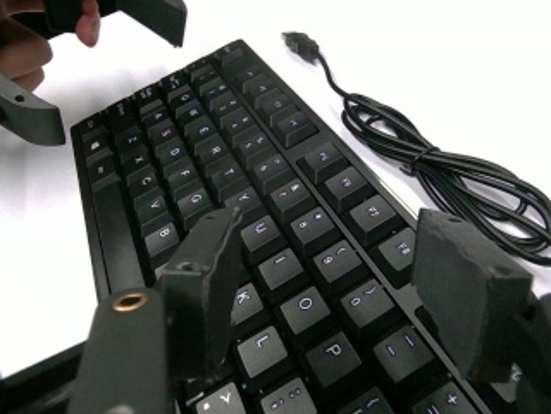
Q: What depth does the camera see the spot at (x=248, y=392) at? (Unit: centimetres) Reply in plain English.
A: Along the camera's viewing axis, the spot at (x=248, y=392) is 12.1 cm out.
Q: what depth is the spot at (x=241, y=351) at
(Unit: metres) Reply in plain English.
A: The spot at (x=241, y=351) lies at roughly 0.125 m from the camera.
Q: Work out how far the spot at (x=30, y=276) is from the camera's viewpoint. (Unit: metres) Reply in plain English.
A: Seen from the camera, the spot at (x=30, y=276) lies at a depth of 0.195 m.
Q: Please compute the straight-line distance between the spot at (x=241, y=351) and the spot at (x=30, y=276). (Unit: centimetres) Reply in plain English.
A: Measured in 3D, the distance from the spot at (x=241, y=351) to the spot at (x=30, y=276) is 13.5 cm.
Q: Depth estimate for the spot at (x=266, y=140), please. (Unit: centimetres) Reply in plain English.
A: In camera coordinates, the spot at (x=266, y=140) has a depth of 18.2 cm.
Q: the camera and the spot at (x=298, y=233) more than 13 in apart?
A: no
